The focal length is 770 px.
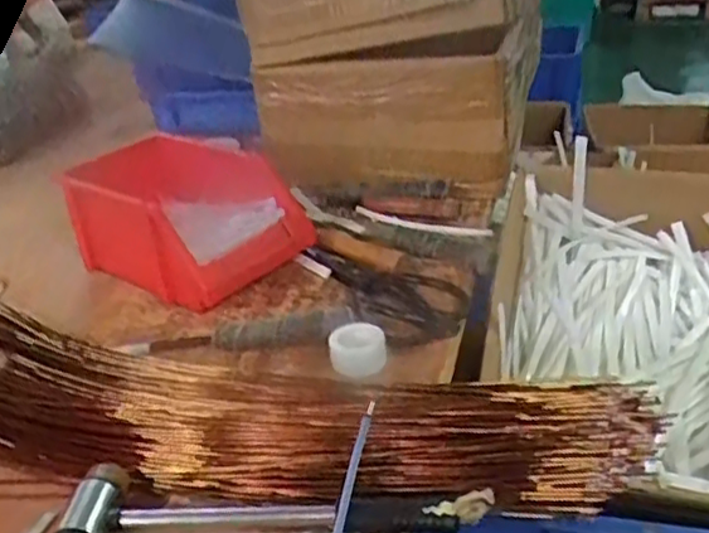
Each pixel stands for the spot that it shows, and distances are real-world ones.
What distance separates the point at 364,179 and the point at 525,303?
252mm

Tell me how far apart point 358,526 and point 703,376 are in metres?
0.455

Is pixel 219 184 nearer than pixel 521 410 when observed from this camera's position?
No

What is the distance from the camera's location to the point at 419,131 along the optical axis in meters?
0.861

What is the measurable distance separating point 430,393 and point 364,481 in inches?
3.32

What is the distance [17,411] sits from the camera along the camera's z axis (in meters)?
0.616

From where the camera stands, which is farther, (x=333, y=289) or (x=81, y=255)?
(x=81, y=255)

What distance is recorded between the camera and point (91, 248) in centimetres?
82.8

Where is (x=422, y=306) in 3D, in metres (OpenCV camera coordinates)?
(0.063, 0.038, 0.716)

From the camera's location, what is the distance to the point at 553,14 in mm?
1816

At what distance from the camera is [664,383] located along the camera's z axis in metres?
0.768

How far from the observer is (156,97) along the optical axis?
118.0 centimetres

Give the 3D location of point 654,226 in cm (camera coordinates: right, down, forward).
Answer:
(32.3, -4.3, 82.6)

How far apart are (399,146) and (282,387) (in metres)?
0.399

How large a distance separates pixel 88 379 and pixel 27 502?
10.1 centimetres

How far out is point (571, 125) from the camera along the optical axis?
158.8 cm

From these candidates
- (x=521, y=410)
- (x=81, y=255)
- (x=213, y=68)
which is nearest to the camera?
(x=521, y=410)

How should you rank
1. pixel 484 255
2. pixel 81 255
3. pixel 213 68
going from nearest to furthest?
pixel 484 255, pixel 81 255, pixel 213 68

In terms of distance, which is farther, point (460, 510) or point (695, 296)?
point (695, 296)

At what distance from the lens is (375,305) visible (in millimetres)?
722

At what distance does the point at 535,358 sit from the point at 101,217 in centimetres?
48.4

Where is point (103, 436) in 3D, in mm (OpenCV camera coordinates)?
(-189, 128, 579)

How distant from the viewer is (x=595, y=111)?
1642mm
